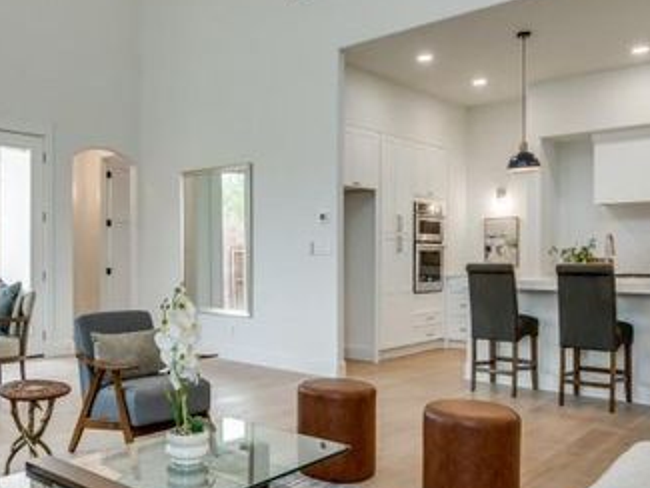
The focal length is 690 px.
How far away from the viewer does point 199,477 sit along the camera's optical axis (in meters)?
2.27

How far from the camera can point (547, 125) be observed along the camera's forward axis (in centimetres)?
788

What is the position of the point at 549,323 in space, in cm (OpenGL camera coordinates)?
(187, -69, -624)

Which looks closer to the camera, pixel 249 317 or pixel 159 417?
pixel 159 417

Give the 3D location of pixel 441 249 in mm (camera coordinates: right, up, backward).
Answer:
(1368, -69, -8821)

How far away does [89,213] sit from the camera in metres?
9.19

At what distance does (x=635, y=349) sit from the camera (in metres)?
5.94

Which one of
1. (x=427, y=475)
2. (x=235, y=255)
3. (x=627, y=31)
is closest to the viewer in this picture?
(x=427, y=475)

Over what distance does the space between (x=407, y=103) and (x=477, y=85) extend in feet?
2.55

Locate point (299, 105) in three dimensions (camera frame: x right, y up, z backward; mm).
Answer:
(-300, 1351, -6736)

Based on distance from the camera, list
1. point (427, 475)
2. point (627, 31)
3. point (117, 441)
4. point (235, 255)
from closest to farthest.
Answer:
point (427, 475), point (117, 441), point (627, 31), point (235, 255)

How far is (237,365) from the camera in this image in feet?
23.2

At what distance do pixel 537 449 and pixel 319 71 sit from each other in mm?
3883

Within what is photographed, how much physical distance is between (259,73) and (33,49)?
249 centimetres

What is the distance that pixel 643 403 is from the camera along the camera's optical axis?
5823 mm

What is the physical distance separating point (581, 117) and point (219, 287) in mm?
4233

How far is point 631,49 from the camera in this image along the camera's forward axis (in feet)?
22.3

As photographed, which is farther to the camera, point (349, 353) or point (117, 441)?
point (349, 353)

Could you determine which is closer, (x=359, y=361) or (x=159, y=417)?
(x=159, y=417)

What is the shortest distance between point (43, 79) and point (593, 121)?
584 centimetres

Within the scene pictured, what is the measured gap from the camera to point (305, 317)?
6.72 m

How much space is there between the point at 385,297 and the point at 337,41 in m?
2.86

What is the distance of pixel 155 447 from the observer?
264 cm
